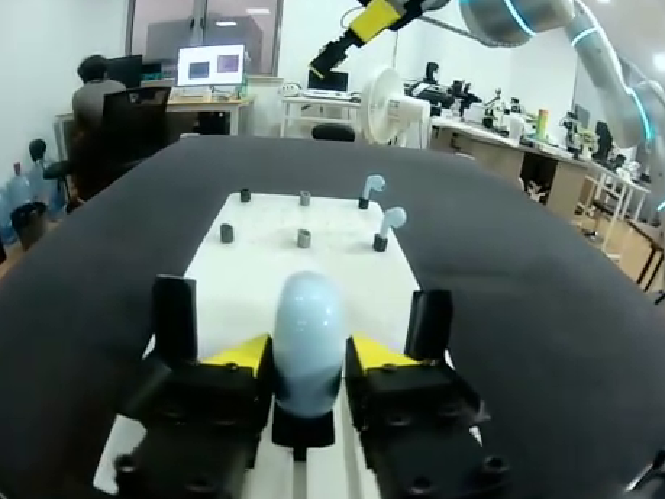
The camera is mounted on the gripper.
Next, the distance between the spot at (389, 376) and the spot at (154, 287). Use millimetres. 104 mm
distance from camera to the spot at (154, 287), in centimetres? 12.0 cm
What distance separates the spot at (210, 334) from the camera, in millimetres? 146 mm
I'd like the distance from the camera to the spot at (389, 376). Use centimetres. 8.4 cm
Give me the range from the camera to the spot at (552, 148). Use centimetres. 133.1 cm
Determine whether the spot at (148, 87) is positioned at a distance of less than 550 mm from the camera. nope
